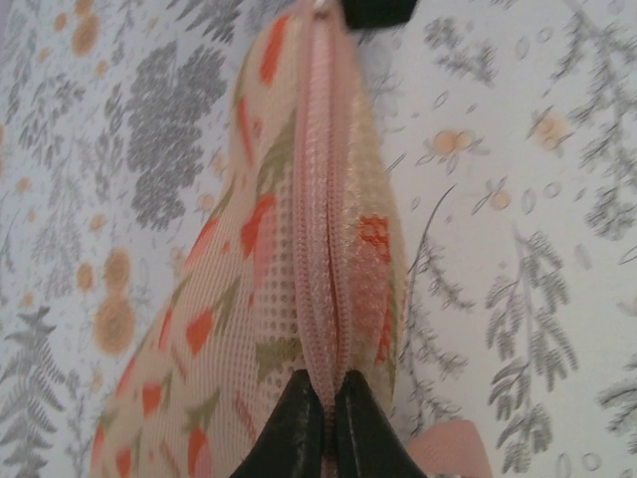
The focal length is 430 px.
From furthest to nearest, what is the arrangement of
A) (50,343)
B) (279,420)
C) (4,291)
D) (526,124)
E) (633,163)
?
(4,291), (50,343), (526,124), (633,163), (279,420)

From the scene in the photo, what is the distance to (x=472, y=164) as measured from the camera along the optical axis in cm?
21.7

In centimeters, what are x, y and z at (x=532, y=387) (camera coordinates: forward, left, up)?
(18.9, -9.5, -6.6)

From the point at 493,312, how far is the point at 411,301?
39 millimetres

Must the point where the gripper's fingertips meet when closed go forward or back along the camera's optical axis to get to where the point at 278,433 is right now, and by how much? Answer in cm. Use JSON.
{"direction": "back", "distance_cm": 3.1}

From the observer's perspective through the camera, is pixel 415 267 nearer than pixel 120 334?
Yes

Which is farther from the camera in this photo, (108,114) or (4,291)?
(4,291)

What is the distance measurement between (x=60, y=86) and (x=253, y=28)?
0.23 m

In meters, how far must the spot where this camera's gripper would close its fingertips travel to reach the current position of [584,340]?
0.14

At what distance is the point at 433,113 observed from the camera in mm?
231

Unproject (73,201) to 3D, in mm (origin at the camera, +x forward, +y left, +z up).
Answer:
(372, 213, 32)

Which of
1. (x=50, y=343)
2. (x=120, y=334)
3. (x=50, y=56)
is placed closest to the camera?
(x=120, y=334)

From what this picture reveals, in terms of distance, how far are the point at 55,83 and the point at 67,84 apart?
2.2 cm

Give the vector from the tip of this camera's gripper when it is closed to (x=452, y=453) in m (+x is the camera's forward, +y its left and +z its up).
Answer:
(0.106, -0.061, -0.067)

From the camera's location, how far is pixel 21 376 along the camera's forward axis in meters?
0.37

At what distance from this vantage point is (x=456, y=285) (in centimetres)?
21.1

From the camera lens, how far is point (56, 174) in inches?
15.44

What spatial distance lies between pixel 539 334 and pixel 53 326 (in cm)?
36.3

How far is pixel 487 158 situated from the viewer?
21.4 cm

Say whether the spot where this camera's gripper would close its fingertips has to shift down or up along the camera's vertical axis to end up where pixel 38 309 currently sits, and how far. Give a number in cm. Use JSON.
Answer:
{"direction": "down", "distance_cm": 2.7}

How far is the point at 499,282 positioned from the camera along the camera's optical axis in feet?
0.66

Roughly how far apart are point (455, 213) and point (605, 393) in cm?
10.0

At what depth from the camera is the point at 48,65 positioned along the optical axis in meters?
0.43

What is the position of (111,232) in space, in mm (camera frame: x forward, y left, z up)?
(341, 164, 5)

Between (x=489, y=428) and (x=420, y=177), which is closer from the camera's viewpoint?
(x=489, y=428)

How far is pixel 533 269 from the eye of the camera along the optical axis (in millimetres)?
196

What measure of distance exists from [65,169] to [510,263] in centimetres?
37.6
